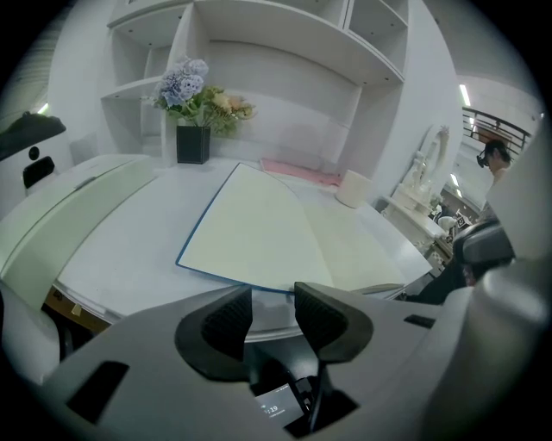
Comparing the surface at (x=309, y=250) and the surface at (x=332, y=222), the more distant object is the surface at (x=332, y=222).
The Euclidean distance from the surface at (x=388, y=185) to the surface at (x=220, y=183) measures 111.3 cm.
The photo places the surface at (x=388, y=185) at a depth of 77.1 cm.
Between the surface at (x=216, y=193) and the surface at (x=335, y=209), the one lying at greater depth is the surface at (x=335, y=209).
